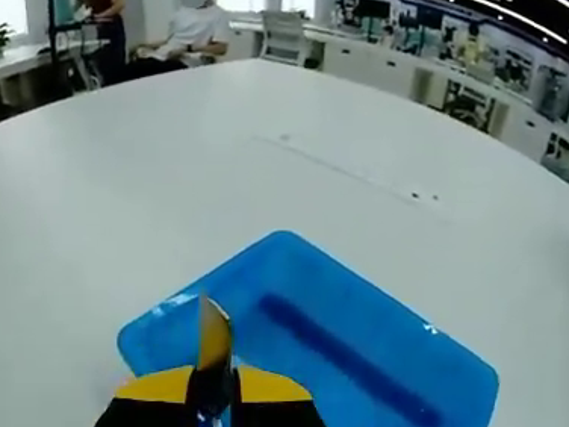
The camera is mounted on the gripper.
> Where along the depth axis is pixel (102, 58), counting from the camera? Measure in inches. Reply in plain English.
The distance between the lens and pixel (102, 58) is 67 inches.
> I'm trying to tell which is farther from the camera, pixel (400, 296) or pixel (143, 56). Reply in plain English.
Given pixel (400, 296) and pixel (143, 56), the farther one from the lens is pixel (143, 56).
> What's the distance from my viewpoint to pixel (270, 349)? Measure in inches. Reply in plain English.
The picture puts pixel (270, 349) at a depth of 7 inches.
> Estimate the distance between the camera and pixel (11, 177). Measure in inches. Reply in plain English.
From the lens, pixel (11, 177) is about 11 inches away.
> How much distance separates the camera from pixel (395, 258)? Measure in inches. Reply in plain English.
The camera is separated from pixel (395, 258) by 11 inches.
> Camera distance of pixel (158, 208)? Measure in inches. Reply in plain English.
The distance from the camera to pixel (158, 208) is 11 inches.
